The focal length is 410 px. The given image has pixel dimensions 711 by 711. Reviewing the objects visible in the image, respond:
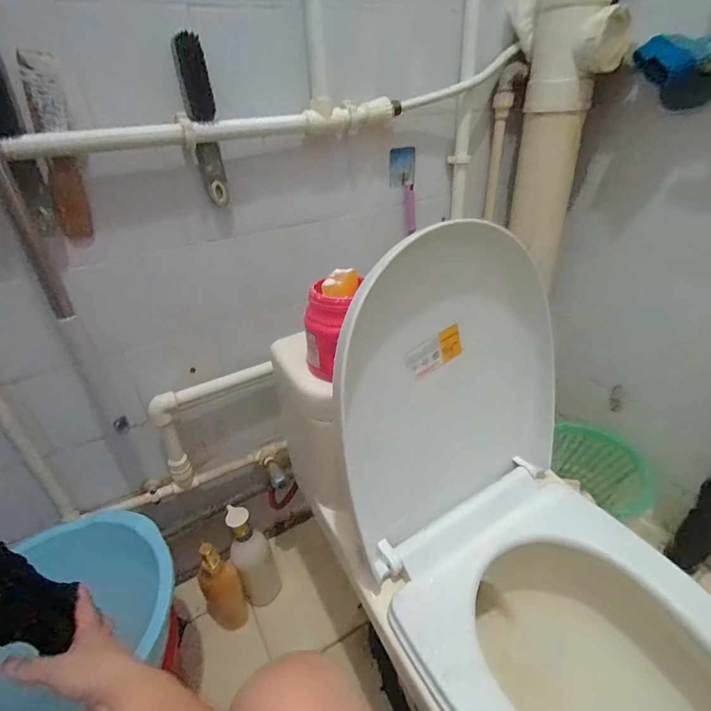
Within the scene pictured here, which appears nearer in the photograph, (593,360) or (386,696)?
(386,696)

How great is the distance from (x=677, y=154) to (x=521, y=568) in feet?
2.592

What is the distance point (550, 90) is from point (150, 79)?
2.194ft

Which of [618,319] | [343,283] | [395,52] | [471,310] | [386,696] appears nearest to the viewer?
[343,283]

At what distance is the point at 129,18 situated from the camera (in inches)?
21.70

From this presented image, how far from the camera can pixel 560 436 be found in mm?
1016

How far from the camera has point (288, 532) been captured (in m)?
1.070

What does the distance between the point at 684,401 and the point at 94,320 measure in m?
1.116

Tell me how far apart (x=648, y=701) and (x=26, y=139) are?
1.018m

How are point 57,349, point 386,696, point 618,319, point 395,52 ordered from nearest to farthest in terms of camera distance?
point 57,349 → point 395,52 → point 386,696 → point 618,319

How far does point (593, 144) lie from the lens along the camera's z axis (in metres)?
0.843

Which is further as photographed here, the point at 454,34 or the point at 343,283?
the point at 454,34

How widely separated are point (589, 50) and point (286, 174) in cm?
53.9

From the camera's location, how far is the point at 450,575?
518mm

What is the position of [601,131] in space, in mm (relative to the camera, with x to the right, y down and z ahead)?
(492, -448, 818)

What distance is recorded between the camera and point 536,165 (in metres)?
0.813

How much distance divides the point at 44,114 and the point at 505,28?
2.494 ft

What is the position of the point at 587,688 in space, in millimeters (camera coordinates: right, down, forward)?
(329, 471, 579)

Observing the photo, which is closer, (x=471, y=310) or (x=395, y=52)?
(x=471, y=310)

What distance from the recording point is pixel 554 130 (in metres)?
0.772

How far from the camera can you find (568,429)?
1002 mm

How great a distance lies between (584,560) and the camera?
64.7 centimetres

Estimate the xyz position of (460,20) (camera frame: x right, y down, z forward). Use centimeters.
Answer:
(18.7, -59.9, 73.2)
